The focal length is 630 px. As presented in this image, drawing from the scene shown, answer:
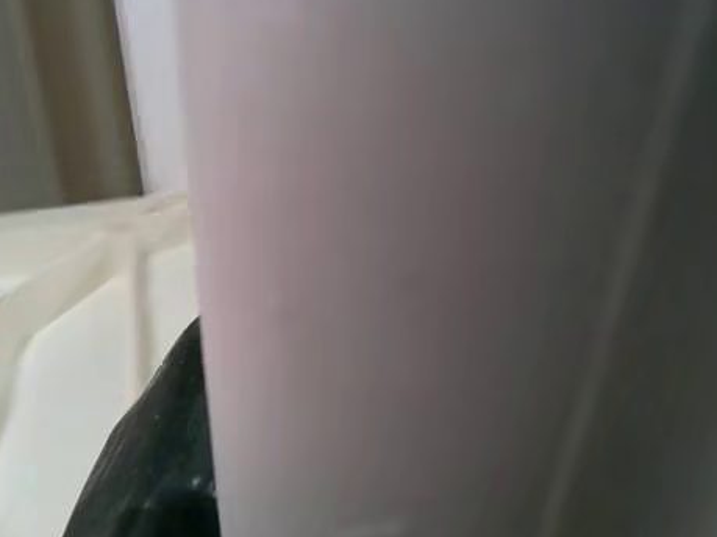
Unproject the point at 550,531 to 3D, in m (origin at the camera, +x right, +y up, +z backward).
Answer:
(0.019, -0.026, -0.065)

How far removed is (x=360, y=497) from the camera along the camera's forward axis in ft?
0.209

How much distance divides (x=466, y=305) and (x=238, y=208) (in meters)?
0.023

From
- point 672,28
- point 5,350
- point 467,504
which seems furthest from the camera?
point 5,350

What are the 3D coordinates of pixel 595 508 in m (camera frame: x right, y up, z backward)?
(0.024, -0.024, -0.065)

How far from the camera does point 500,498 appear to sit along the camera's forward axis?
0.205 feet

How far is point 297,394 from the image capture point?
6.1 centimetres

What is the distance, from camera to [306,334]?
58 millimetres

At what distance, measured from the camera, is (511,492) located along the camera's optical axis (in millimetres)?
62

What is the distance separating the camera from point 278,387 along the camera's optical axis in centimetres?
6.2

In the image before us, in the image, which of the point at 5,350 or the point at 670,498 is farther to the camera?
the point at 5,350

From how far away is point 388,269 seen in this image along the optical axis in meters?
0.053

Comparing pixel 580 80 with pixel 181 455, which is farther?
pixel 181 455

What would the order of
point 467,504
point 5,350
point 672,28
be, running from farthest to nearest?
point 5,350, point 467,504, point 672,28

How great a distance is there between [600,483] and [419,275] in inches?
1.16

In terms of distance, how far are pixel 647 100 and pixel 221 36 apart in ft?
0.113

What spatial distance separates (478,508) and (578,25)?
4.5 cm

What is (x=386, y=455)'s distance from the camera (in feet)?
0.199

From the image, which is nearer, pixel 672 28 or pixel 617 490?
pixel 672 28

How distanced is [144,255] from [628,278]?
1.325ft

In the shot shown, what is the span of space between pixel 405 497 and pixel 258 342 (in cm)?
2.1

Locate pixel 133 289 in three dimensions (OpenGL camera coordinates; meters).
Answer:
(-0.138, -0.013, -0.385)

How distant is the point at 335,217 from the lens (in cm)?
5.3
